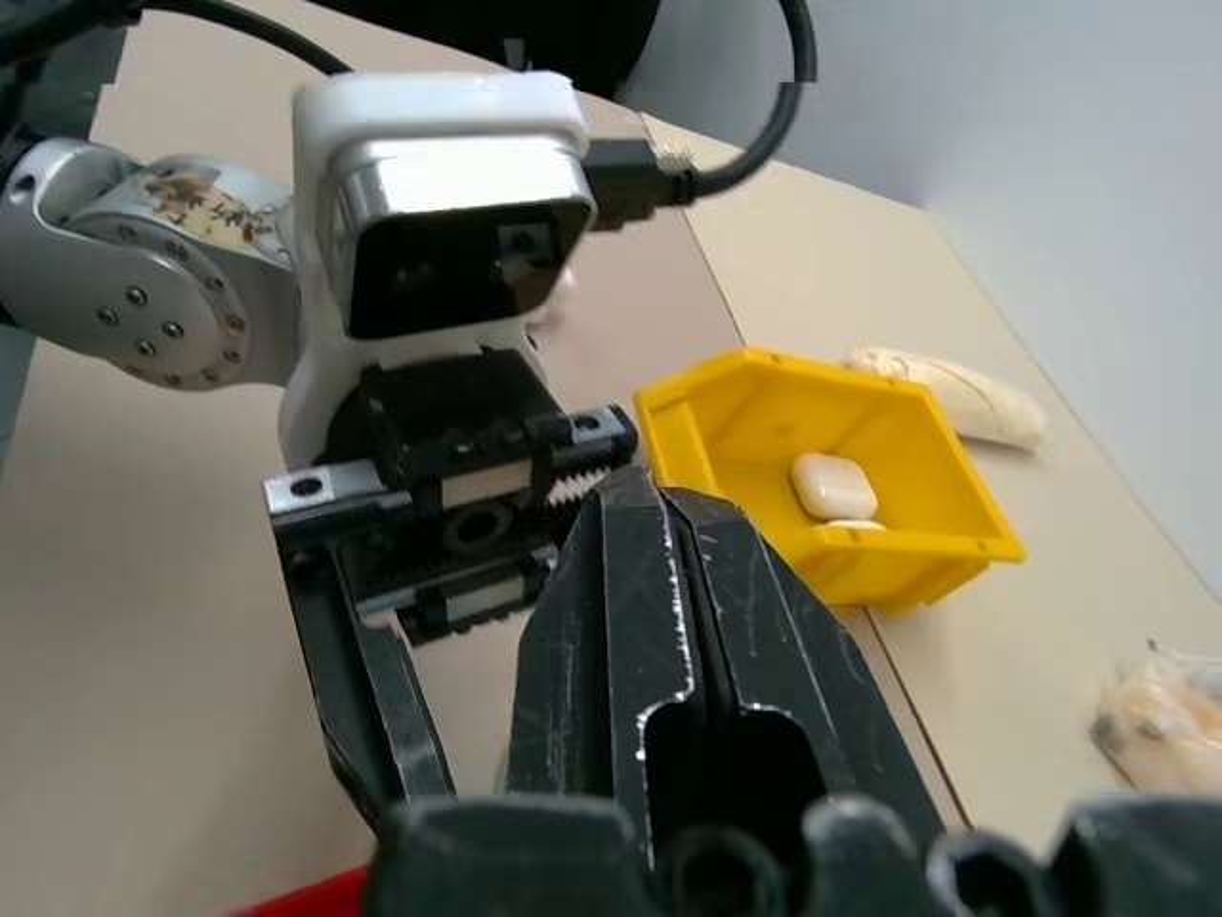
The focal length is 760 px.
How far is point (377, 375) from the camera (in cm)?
14.6
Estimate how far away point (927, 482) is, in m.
0.426
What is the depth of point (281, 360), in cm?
22.0
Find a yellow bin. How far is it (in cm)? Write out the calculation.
Location: (722, 425)
Edge pixels: (695, 365), (980, 571)
Apparent size = sqrt((980 - 695)^2 + (571 - 365)^2) = 352 px
Real size ≈ 17.2 cm
Depth = focal length * real size / apparent size = 760 * 17.2 / 352 = 37.1 cm
